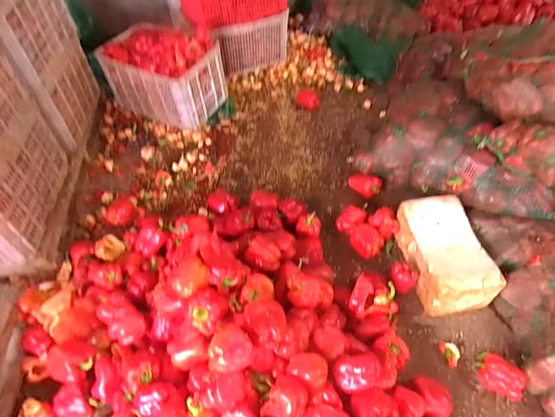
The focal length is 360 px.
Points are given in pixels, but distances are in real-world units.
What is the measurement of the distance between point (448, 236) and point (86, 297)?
44.68 inches

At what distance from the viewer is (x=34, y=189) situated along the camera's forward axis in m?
1.14

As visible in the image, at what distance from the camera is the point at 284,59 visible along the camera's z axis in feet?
6.55

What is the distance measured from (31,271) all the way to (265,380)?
84.3 centimetres

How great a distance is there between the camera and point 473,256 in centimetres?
110.1

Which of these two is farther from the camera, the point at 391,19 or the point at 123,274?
the point at 391,19

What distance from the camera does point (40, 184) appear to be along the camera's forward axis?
1182mm

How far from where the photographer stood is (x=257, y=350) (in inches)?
33.97

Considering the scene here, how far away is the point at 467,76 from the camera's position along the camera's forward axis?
125.7 cm

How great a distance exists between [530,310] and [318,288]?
23.90 inches

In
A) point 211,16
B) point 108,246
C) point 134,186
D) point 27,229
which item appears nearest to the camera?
point 27,229

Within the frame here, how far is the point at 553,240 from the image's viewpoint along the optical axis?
1042mm

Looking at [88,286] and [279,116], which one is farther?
[279,116]

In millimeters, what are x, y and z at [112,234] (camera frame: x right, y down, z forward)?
(-585, 92, 1293)

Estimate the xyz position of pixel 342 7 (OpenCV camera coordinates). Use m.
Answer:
(0.380, -1.164, 2.116)

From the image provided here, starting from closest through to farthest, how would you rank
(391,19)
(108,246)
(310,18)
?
(108,246)
(391,19)
(310,18)

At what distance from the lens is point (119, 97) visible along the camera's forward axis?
1.72 meters

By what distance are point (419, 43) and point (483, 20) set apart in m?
0.54

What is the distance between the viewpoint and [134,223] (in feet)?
4.40

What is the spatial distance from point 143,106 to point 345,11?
4.228 ft

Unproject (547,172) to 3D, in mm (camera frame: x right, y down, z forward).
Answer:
(775, -103, 1044)

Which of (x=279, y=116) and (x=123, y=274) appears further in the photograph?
(x=279, y=116)

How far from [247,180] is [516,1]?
1.90 meters
